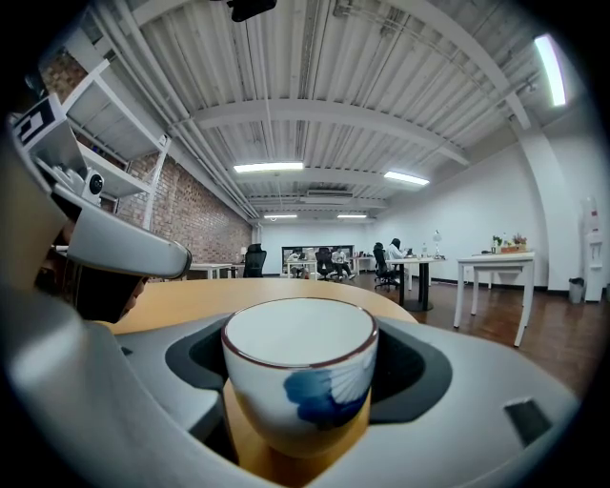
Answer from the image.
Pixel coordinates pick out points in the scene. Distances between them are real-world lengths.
<question>Measure the straight-line distance from the spot at pixel x=239, y=162 to the spot at pixel x=339, y=198. Tell me briefly.</question>
<answer>Roughly 267 centimetres in a straight line.</answer>
<question>What's the distance from my viewpoint to the spot at pixel x=227, y=250? Tell me briefly.</question>
<answer>Somewhere near 349 centimetres.</answer>
<question>Camera-to-spot at pixel x=239, y=162 range? Tell me briefly.</question>
<answer>Somewhere near 259 centimetres.</answer>
<question>Next: the spot at pixel x=402, y=137 or the spot at pixel x=254, y=226, which is closer to the camera? Tell me briefly.</question>
<answer>Should be the spot at pixel x=402, y=137.</answer>
